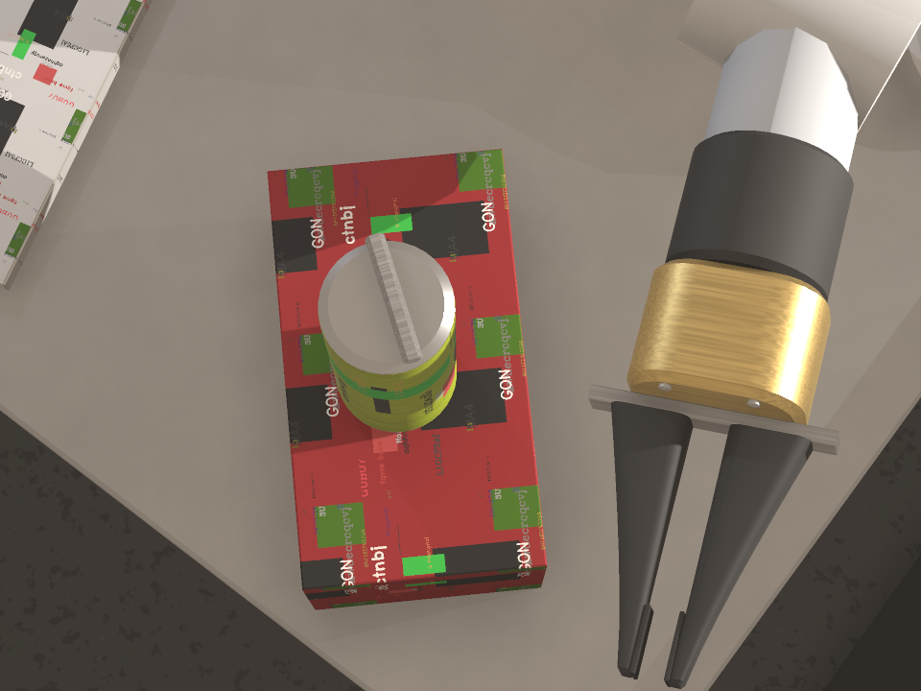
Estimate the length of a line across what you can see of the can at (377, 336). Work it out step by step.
Real span ≈ 5.1 cm
Edge pixels: (324, 338), (455, 335)
Span in pixels = sqrt((455 - 324)^2 + (338 - 335)^2) = 131 px
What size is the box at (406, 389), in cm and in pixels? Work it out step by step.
Real span ≈ 20.1 cm
Edge pixels: (384, 160), (426, 598)
Span in pixels = sqrt((426 - 384)^2 + (598 - 160)^2) = 440 px
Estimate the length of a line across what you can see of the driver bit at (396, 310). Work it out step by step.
Real span ≈ 5.2 cm
Edge pixels: (373, 234), (413, 362)
Span in pixels = sqrt((413 - 373)^2 + (362 - 234)^2) = 134 px
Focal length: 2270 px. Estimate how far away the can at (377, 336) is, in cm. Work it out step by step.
Distance from the camera = focal length * real span / span in pixels = 2270 * 5.1 / 131 = 88.4 cm
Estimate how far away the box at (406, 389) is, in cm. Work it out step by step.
Distance from the camera = focal length * real span / span in pixels = 2270 * 20.1 / 440 = 103.7 cm
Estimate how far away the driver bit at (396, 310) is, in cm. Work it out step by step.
Distance from the camera = focal length * real span / span in pixels = 2270 * 5.2 / 134 = 88.1 cm
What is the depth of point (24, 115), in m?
1.11
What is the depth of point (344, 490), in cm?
99.3
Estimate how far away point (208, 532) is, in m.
1.08
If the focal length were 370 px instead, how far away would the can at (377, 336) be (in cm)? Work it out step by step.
Distance from the camera = focal length * real span / span in pixels = 370 * 5.1 / 131 = 14.4 cm
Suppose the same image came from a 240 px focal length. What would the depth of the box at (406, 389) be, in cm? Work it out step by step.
Distance from the camera = focal length * real span / span in pixels = 240 * 20.1 / 440 = 11.0 cm
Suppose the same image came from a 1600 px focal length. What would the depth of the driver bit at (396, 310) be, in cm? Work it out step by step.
Distance from the camera = focal length * real span / span in pixels = 1600 * 5.2 / 134 = 62.1 cm
